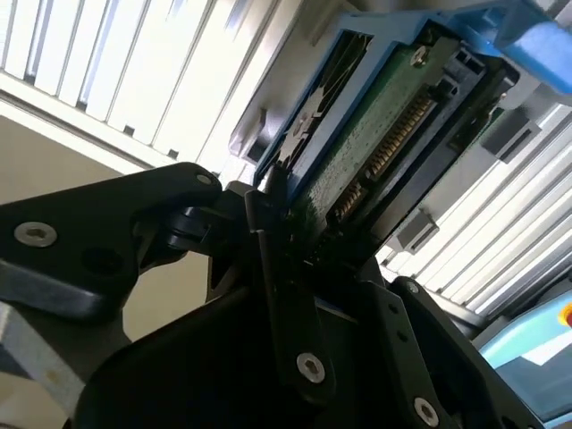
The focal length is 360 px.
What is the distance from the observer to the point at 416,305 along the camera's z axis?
110mm

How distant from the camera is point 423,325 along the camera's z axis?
0.106m

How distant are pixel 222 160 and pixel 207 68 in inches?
3.04

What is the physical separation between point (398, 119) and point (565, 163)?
0.308 m

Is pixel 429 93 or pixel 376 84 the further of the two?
pixel 376 84

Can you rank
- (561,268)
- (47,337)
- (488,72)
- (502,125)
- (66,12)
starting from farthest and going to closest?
(561,268)
(502,125)
(66,12)
(488,72)
(47,337)

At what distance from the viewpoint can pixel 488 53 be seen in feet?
0.286

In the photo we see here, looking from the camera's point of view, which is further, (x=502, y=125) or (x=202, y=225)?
(x=502, y=125)

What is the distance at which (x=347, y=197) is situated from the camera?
106 millimetres

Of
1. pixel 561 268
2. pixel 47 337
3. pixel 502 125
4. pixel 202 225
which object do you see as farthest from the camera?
pixel 561 268

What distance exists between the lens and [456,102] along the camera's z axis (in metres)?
0.089

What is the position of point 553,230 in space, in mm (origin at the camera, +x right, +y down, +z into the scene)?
(268, 17, 348)

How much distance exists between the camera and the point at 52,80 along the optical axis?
0.282 meters

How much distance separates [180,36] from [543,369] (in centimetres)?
51.0

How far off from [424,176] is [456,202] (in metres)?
0.266

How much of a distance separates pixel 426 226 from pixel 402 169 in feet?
0.787

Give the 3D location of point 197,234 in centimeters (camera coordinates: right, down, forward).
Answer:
(-2.6, 0.7, 10.6)

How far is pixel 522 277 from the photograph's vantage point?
0.381 meters

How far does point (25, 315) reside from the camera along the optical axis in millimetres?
61

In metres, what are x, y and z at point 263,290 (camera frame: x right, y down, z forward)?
(-0.005, 0.018, 0.082)

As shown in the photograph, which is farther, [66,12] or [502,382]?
[66,12]

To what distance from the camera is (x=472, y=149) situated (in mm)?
299
